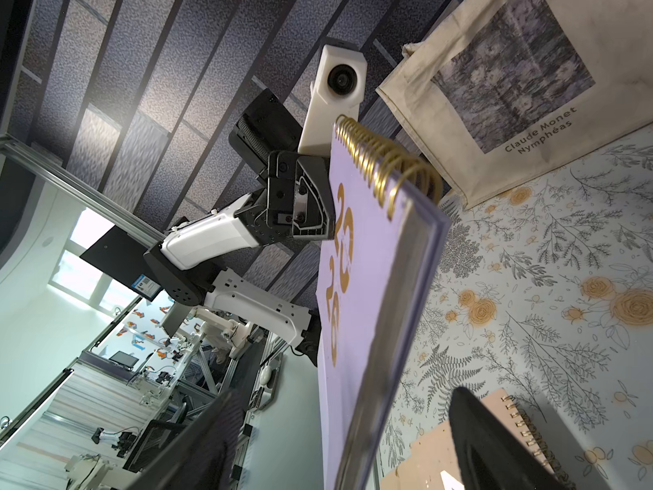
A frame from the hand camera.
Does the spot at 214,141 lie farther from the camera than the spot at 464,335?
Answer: yes
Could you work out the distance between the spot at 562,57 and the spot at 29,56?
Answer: A straight line from the spot at 562,57 to the spot at 29,56 would be 104cm long.
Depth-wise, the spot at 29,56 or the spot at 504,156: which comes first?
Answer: For the spot at 29,56 versus the spot at 504,156, closer to the camera is the spot at 504,156.
